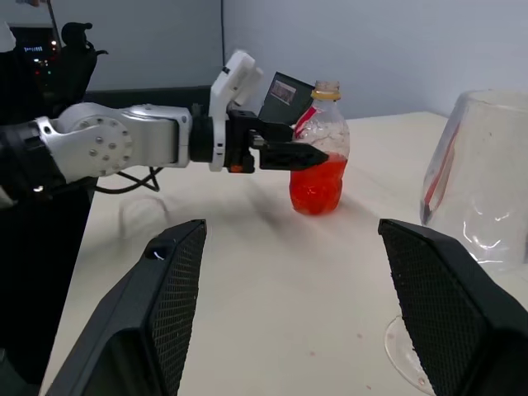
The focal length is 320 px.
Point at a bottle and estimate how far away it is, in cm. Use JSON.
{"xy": [321, 168], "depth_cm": 36.7}
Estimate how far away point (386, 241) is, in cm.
10.1
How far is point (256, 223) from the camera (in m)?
0.368
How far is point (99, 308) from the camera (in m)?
0.063
